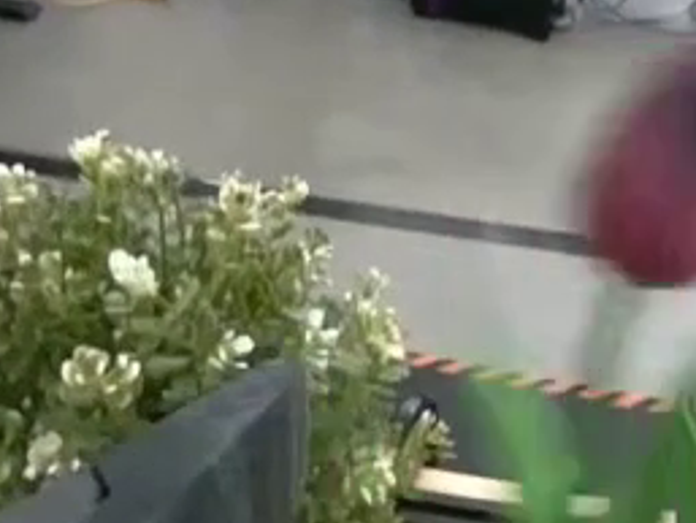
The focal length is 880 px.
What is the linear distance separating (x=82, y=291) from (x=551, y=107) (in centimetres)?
220.9

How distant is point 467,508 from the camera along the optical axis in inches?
16.27

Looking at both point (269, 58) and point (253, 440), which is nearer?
point (253, 440)

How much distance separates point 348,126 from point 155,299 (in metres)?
2.05

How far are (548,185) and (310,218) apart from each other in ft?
1.86

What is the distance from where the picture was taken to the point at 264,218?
1.013 feet

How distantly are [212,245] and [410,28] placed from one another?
2.53 m

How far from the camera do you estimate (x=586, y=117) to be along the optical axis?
2.28 m

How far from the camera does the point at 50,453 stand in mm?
225

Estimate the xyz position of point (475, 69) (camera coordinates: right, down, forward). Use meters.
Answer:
(0.368, -0.550, 2.483)

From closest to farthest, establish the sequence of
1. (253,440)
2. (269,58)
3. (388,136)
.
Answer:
(253,440) → (388,136) → (269,58)

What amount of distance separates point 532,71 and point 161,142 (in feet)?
3.41

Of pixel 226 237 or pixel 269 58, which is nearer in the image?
pixel 226 237

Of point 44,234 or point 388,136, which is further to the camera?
point 388,136

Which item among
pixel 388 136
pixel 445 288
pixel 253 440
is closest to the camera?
pixel 253 440

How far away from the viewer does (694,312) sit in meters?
1.73

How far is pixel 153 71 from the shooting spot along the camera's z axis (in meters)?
2.48

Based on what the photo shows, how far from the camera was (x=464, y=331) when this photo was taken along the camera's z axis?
67.07 inches

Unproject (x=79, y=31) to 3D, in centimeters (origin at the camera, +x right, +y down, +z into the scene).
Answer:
(-76.7, -67.0, 266.1)

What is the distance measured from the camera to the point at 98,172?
27.7cm

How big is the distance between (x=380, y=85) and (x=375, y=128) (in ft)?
0.73

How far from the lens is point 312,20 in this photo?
2729 millimetres

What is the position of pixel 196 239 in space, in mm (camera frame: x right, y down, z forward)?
(-43, -6, 265)
